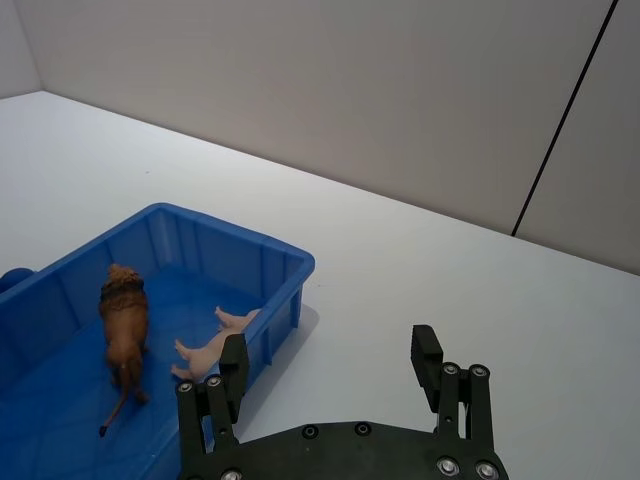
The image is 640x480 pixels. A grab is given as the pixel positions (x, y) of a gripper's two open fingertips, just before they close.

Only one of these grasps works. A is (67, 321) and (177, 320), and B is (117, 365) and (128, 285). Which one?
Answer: A

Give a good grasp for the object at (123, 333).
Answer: [[90, 351], [162, 340]]

